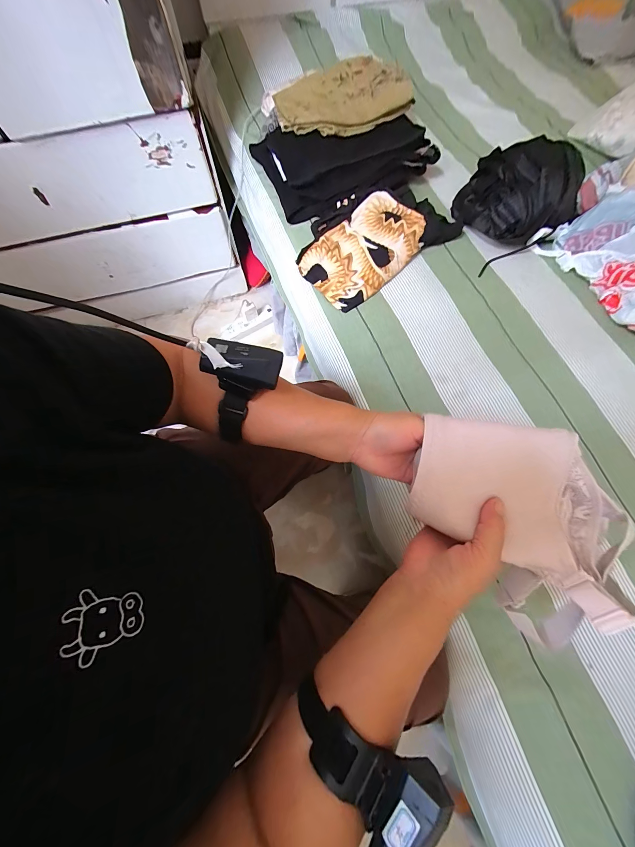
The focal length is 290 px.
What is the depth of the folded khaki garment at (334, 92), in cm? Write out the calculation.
Edge pixels: (279, 126), (407, 76)
True size ~ 28.2 cm
Size in pixels = sqrt((407 - 279)**2 + (126 - 76)**2) = 137 px
Distance = focal length * true size / size in pixels = 290 * 28.2 / 137 = 59.7 cm
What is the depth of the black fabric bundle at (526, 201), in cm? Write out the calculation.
Edge pixels: (451, 203), (577, 203)
True size ~ 23.7 cm
Size in pixels = 577 - 451 = 126 px
Distance = focal length * true size / size in pixels = 290 * 23.7 / 126 = 54.5 cm
